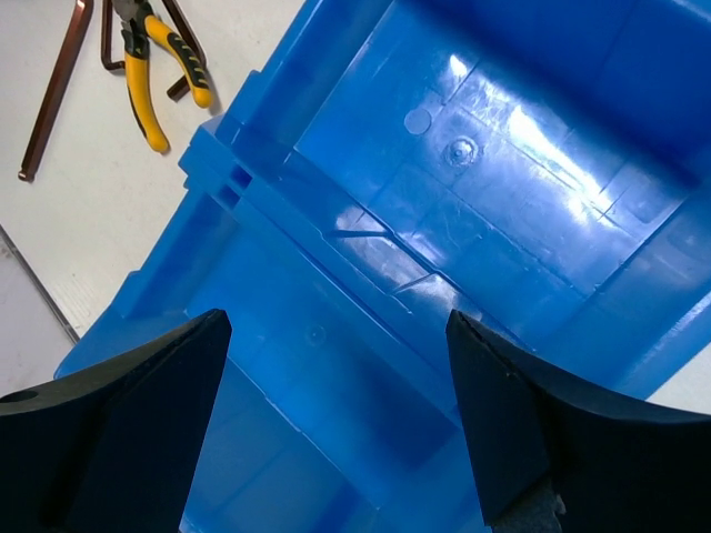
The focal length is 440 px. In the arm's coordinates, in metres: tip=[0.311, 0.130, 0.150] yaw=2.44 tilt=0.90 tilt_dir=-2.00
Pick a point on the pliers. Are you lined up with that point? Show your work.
Pliers: pixel (141, 24)
Going straight down, the gripper lands at: (362, 312)
Offset right in the picture ≈ -0.202 m
Offset up in the picture ≈ 0.194 m
Picture right, in the arm's axes = (cos(yaw), sin(yaw)) = (cos(2.44), sin(2.44)) = (-0.764, 0.645)
Picture up, in the arm's axes = (-sin(yaw), cos(yaw)) = (-0.645, -0.764)
Move = offset right * picture right + offset up * picture up = -0.202 * (-0.764, 0.645) + 0.194 * (-0.645, -0.764) = (0.029, -0.279) m
Target = tip + move = (0.311, 0.130) + (0.029, -0.279) = (0.340, -0.149) m
Length of the move = sqrt(0.029^2 + (-0.279)^2) = 0.281 m
Lined up (within 0.02 m)? 0.281 >= 0.02, so no
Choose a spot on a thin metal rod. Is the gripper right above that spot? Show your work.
Thin metal rod: pixel (40, 128)
Going straight down, the gripper lands at: (362, 312)
Offset right in the picture ≈ -0.326 m
Offset up in the picture ≈ 0.133 m
Picture right, in the arm's axes = (cos(yaw), sin(yaw)) = (cos(2.44), sin(2.44)) = (-0.764, 0.645)
Picture up, in the arm's axes = (-sin(yaw), cos(yaw)) = (-0.645, -0.764)
Move = offset right * picture right + offset up * picture up = -0.326 * (-0.764, 0.645) + 0.133 * (-0.645, -0.764) = (0.163, -0.312) m
Target = tip + move = (0.311, 0.130) + (0.163, -0.312) = (0.474, -0.182) m
Length of the move = sqrt(0.163^2 + (-0.312)^2) = 0.352 m
Lined up (within 0.02 m)? 0.352 >= 0.02, so no
